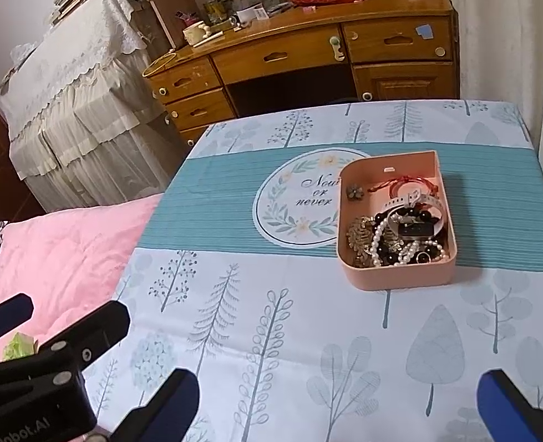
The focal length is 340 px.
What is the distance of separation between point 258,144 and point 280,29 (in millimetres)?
608

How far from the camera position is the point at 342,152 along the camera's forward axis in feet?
1.78

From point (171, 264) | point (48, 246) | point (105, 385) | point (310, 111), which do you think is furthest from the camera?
point (48, 246)

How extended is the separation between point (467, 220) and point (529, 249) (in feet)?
0.29

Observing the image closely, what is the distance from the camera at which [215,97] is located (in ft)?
4.29

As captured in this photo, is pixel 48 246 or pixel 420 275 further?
pixel 48 246

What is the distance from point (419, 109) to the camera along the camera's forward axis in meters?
0.55

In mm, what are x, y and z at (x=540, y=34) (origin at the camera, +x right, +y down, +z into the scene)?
(373, -309, 334)

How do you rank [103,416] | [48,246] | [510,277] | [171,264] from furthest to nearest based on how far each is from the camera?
1. [48,246]
2. [171,264]
3. [103,416]
4. [510,277]

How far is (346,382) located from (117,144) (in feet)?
5.20

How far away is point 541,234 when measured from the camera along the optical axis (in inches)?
12.40

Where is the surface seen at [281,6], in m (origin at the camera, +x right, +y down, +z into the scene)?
(-0.006, -0.885, 1.203)

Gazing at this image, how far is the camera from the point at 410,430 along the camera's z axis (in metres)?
0.25

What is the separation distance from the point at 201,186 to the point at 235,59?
0.74 m

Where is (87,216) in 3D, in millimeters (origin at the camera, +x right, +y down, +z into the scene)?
(-641, -38, 1055)

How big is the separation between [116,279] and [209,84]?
0.83 meters

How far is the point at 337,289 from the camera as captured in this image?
379 millimetres

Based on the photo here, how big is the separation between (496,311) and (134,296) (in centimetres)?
51.1

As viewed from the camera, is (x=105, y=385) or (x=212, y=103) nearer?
(x=105, y=385)

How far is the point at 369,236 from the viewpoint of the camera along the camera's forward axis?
395 mm

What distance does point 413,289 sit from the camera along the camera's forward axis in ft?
1.12

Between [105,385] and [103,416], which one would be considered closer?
[103,416]

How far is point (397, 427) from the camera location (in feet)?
0.83
